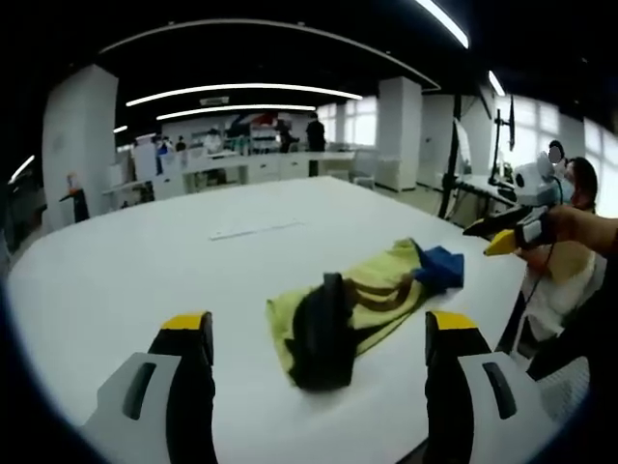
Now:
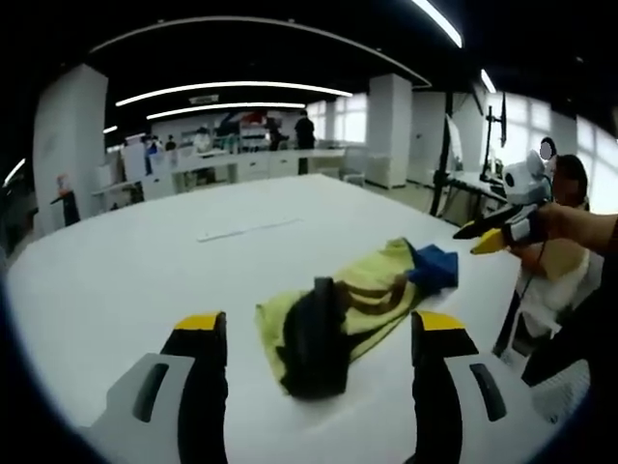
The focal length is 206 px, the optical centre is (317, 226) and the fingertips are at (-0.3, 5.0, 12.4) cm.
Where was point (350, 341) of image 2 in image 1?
[356, 336]
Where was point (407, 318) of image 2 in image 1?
[416, 316]
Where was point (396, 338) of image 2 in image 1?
[401, 335]
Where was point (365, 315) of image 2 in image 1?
[371, 311]
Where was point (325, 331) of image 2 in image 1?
[333, 325]
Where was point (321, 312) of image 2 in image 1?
[329, 307]
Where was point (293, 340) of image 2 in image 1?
[302, 334]
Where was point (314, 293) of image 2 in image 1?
[324, 288]
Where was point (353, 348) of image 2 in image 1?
[360, 343]
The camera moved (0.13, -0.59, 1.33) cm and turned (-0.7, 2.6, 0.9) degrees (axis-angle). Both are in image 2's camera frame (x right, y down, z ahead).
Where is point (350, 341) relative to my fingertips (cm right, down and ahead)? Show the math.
In image 1: (356, 336)
Lens distortion: too large to triangulate
Depth by eye ≈ 21.9 cm
Right of the camera ≈ 3.9 cm
Down from the camera ≈ 14.0 cm
From the fingertips = (right, down, depth) − fingertips = (3.9, 14.0, 21.9) − (-0.3, 5.0, 12.4) = (4.2, 9.0, 9.5) cm
Would closing now pinch that exact spot? no
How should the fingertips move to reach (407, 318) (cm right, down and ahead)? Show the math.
In image 1: (416, 316)
Lens distortion: too large to triangulate
Depth by eye ≈ 27.1 cm
Right of the camera ≈ 13.9 cm
Down from the camera ≈ 14.1 cm
From the fingertips = (right, down, depth) − fingertips = (13.9, 14.1, 27.1) − (-0.3, 5.0, 12.4) = (14.2, 9.1, 14.7) cm
Would closing now pinch that exact spot? no
